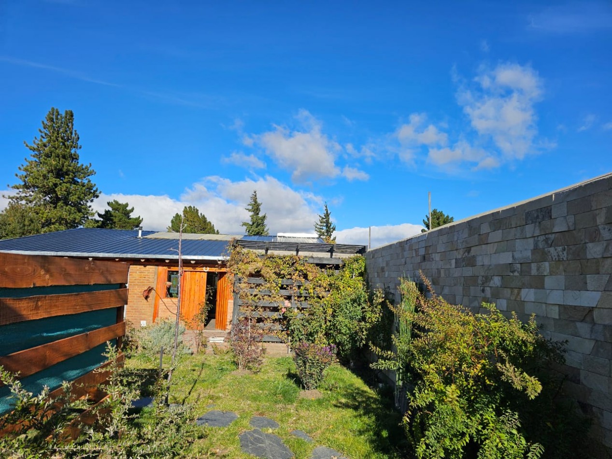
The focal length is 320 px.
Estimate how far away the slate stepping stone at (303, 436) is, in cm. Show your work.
Edge pixels: (291, 431), (312, 440)
True size ≈ 31.5 cm
Size in the image = √((312 - 291)² + (440 - 431)²) = 23 px
Depth = focal length × true size / size in the image = 320 × 31.5 / 23 = 438.3 cm
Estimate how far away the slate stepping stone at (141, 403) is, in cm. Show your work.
Edge pixels: (131, 404), (154, 400)
True size ≈ 35.7 cm
Size in the image = √((154 - 131)² + (404 - 400)²) = 23 px
Depth = focal length × true size / size in the image = 320 × 35.7 / 23 = 496.7 cm
